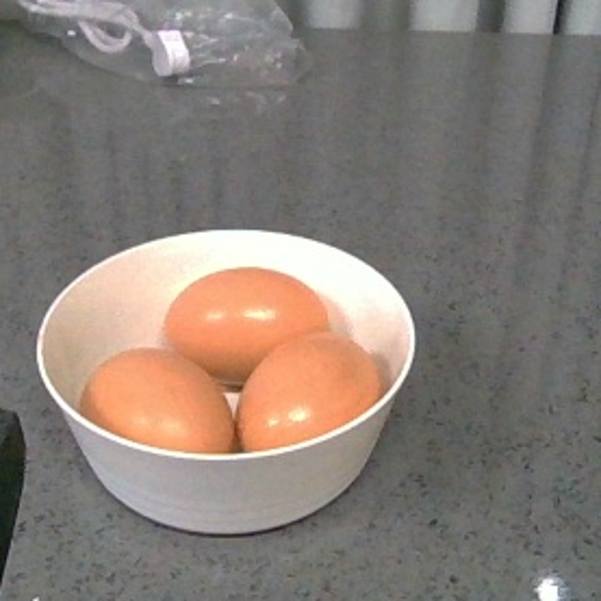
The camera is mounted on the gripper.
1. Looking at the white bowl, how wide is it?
110 mm.
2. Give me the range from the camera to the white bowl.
301 mm.
